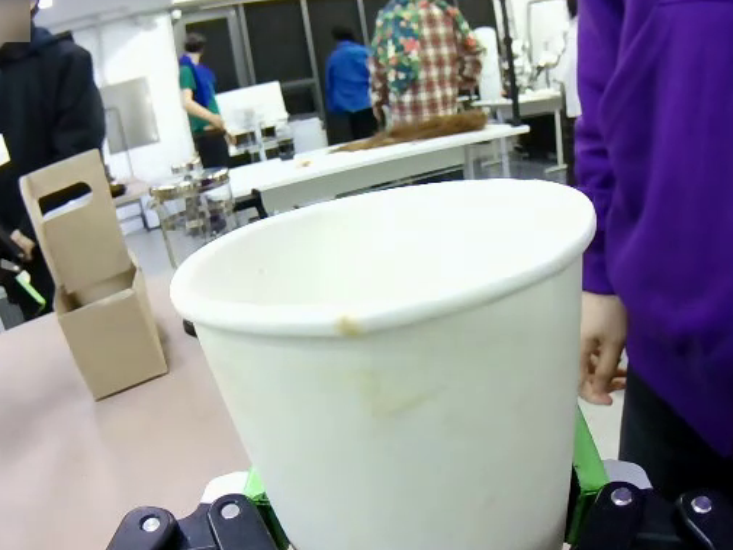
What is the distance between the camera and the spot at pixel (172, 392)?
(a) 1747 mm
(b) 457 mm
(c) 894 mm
b
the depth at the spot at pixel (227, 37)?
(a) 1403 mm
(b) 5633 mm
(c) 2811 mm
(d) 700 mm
b
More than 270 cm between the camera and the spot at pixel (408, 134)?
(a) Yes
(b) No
b
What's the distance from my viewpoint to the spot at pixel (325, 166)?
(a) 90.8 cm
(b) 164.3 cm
b
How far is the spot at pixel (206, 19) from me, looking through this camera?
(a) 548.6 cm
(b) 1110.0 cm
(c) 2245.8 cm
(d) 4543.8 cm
a
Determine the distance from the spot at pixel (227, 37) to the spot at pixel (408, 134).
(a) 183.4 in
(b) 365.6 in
a
